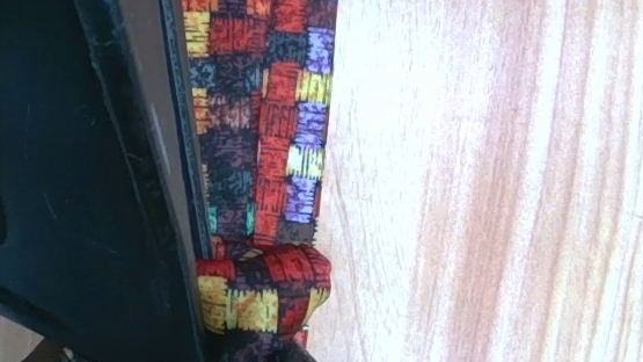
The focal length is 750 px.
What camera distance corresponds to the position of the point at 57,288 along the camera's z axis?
9.1 centimetres

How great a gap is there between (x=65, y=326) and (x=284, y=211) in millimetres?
43

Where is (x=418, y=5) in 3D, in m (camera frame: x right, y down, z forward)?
(0.019, -0.035, 0.161)

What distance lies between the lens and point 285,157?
126 mm

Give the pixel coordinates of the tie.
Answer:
(260, 66)

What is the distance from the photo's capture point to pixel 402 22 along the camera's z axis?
0.160 m

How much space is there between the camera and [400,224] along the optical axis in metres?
0.160

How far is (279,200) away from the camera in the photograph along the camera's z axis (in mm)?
125

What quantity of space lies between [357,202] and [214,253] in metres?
0.050

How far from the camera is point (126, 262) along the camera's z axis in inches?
3.53

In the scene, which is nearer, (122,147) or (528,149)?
(122,147)

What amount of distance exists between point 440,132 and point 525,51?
2.4 centimetres

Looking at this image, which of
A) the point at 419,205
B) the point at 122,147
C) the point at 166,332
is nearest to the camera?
the point at 122,147

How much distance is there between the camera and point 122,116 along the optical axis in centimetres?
7.1

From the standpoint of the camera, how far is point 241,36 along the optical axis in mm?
128

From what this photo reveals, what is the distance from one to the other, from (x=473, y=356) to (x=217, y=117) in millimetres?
78

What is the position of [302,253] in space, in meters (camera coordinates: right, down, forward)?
(-0.003, 0.012, 0.121)

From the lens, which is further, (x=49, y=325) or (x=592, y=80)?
(x=592, y=80)
